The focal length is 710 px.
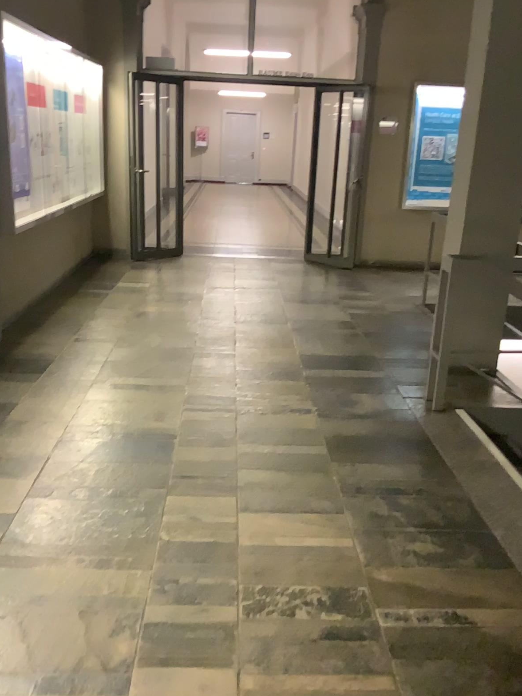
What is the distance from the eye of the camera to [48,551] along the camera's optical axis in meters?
2.59

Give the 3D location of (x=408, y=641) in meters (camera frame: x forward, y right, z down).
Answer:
(2.20, 0.46, 0.92)

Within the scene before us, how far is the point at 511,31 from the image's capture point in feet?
14.4

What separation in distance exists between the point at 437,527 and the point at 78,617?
1.47 meters

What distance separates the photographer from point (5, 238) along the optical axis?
495 centimetres

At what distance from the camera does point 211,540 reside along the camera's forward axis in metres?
2.71

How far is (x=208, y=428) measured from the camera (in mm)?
3782

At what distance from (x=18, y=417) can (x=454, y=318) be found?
2802 mm

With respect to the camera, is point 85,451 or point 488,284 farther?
point 488,284

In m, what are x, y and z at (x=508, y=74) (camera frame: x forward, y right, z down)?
(4.44, 1.55, -1.71)

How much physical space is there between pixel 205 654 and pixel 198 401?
7.05ft

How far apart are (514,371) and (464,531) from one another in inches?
85.7

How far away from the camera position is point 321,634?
2.22 meters

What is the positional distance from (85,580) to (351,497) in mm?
1222

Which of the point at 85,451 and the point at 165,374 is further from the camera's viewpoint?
the point at 165,374

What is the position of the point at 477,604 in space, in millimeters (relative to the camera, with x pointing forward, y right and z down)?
(2399, 745, 880)

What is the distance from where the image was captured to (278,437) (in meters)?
3.70

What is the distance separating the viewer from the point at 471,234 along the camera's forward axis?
4660mm

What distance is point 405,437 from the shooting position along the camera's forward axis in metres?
3.80

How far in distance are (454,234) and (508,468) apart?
1701mm
